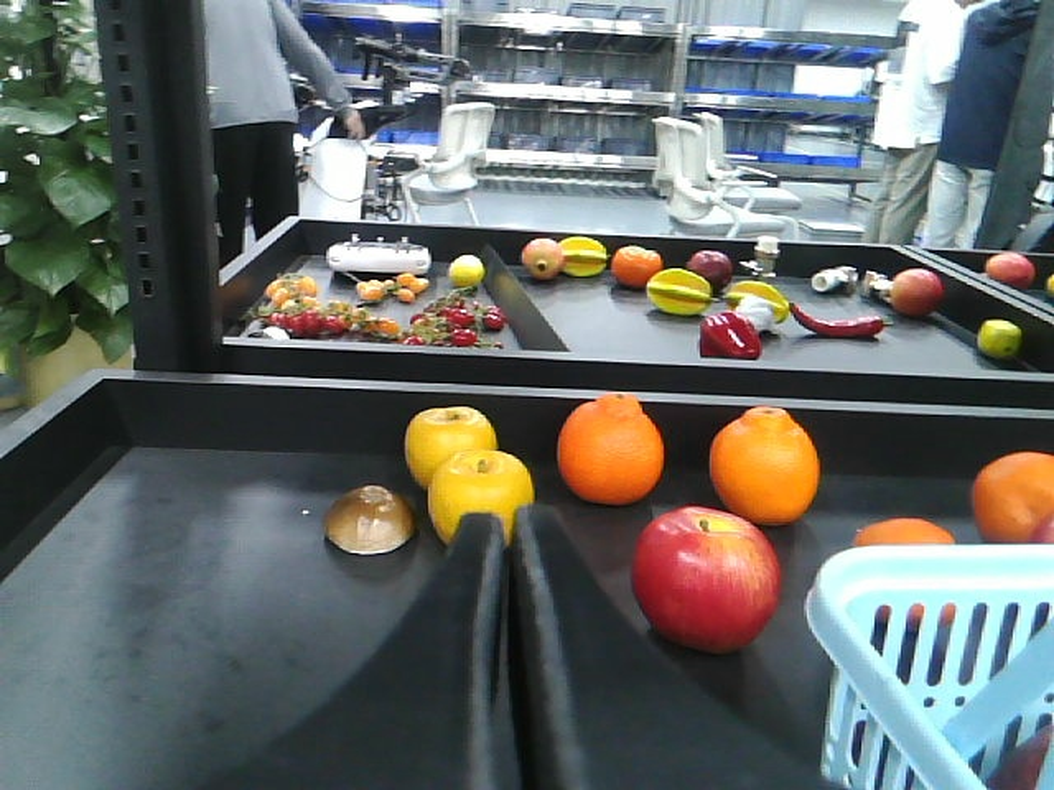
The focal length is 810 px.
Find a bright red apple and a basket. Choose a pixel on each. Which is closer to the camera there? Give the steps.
Bright red apple: pixel (708, 575), depth ≈ 50.4 cm
Basket: pixel (931, 632), depth ≈ 38.9 cm
Comparison: 38.9 < 50.4
Answer: basket
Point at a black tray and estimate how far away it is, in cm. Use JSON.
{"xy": [185, 616], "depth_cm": 53.2}
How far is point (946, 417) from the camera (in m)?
0.783
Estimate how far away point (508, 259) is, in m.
1.476
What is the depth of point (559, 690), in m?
0.074
